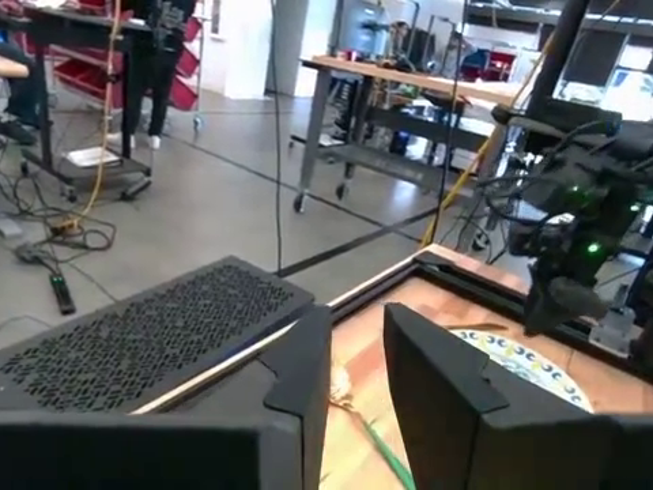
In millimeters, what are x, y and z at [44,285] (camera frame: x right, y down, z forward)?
(-1166, 166, 1783)

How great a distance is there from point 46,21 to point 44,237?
1.180 m

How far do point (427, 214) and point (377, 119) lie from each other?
33.63 inches

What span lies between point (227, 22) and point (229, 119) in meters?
1.315

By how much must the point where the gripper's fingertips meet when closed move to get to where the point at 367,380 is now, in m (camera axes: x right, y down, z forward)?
(0.039, 0.136, 0.400)

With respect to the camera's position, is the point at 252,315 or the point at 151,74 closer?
the point at 252,315

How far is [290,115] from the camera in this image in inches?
216.15

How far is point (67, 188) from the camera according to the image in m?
2.564

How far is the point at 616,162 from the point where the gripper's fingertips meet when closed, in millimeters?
496

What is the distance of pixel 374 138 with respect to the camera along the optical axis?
11.922ft

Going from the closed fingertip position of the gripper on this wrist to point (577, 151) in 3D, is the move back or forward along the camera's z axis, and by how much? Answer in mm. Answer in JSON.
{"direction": "forward", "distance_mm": 379}

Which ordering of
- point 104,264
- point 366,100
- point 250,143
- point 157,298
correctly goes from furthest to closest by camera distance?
1. point 250,143
2. point 366,100
3. point 104,264
4. point 157,298

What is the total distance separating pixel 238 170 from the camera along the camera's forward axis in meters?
3.674

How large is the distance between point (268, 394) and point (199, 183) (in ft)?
10.963

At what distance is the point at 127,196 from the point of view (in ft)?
8.932

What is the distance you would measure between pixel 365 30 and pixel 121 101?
2063 mm

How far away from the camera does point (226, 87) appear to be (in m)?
5.790

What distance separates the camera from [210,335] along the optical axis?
76.1 cm

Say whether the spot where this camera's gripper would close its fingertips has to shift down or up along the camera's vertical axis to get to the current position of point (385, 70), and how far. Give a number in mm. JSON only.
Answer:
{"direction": "up", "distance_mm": 989}

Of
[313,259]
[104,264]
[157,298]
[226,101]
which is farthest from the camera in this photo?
[226,101]

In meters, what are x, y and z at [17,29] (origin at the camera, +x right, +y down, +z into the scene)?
(-1.626, -1.132, 2.271)

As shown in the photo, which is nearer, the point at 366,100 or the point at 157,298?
the point at 157,298

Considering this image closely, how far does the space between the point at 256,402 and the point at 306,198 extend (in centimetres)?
330.9

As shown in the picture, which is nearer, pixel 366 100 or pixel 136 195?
pixel 136 195

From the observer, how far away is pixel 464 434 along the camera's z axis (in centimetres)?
6.0

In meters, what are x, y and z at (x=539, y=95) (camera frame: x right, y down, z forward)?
(0.458, -0.321, 0.953)

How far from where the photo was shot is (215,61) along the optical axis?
560.5cm
